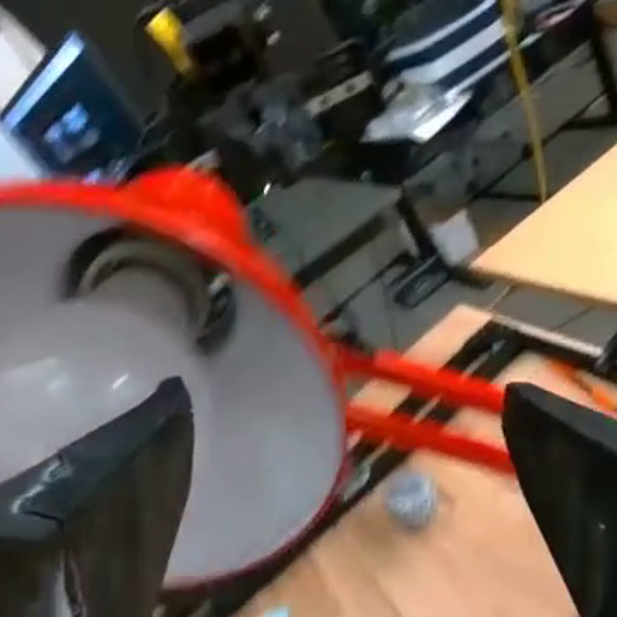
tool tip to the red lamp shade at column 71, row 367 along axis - 2 centimetres
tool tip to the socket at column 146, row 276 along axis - 3 centimetres
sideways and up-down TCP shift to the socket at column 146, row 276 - left by 5 centimetres / up by 2 centimetres
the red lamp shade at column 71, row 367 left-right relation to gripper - left
